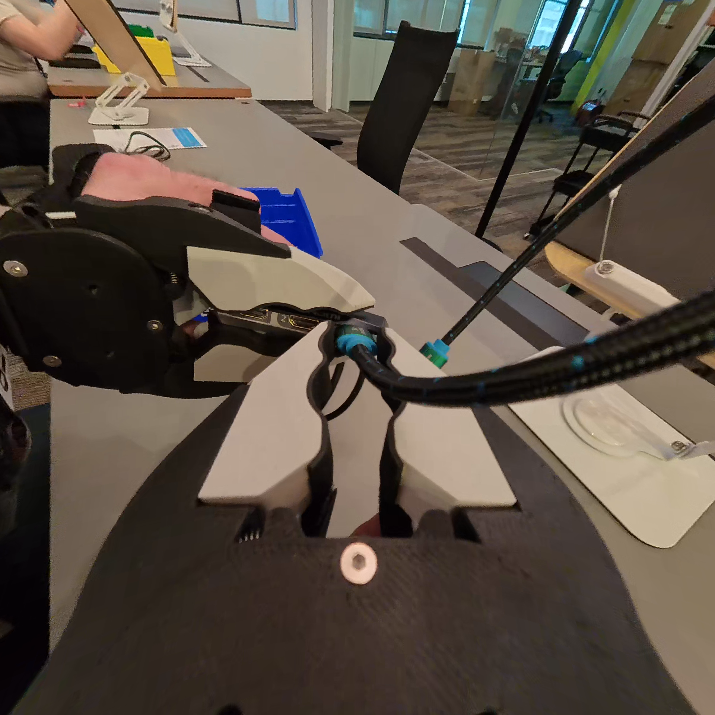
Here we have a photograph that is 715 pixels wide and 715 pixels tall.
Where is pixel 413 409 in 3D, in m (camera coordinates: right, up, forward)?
(0.016, -0.015, 0.086)

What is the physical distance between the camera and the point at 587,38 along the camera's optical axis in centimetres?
438.9

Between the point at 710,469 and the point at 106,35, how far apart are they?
5.749 ft

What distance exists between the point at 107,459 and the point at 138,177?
27.3 cm

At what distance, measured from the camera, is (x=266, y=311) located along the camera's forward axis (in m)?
0.15

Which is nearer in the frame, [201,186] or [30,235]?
[30,235]

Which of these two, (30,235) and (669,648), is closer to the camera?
(30,235)

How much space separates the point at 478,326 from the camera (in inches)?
18.52

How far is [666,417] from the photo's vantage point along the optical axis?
384 millimetres

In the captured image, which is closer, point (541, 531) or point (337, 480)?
point (541, 531)

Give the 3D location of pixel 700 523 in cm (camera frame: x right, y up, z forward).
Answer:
(34.3, -16.6, 30.0)

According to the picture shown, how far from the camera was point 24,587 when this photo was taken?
0.860ft

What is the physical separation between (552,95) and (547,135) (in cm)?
97.1

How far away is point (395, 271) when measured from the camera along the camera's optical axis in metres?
0.55

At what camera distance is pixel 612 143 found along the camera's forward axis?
5.471 feet

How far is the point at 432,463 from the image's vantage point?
0.07 meters

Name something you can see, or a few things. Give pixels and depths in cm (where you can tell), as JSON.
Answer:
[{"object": "grey table", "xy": [232, 174], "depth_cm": 79.4}, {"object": "blue bin", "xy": [290, 220], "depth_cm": 52.9}, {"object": "switch", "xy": [270, 318], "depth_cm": 15.4}, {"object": "person", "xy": [19, 58], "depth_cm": 127.9}, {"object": "black chair", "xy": [402, 104], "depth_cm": 102.3}, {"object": "black braided cable", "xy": [542, 375]}]

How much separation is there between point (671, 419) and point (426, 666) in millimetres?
524
